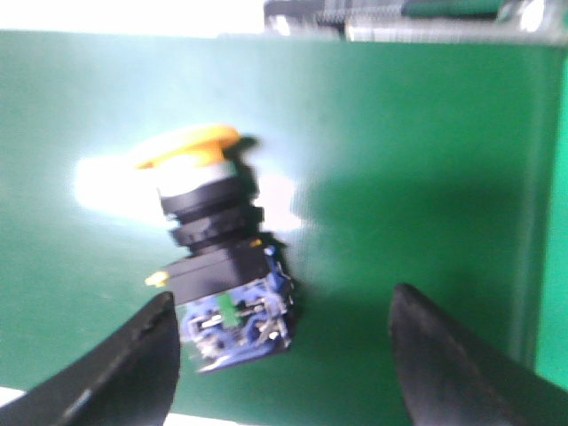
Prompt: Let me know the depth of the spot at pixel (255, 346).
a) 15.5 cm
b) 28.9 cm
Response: a)

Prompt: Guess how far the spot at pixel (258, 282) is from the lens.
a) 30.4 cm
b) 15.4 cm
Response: b)

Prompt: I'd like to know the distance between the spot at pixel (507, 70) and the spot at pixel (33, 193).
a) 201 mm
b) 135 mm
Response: a)

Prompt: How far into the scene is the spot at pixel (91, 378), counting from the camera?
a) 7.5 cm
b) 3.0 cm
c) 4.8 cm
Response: a)

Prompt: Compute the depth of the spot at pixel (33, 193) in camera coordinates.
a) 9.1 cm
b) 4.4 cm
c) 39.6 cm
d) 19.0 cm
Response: d)

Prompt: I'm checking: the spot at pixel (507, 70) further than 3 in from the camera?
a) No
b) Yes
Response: b)

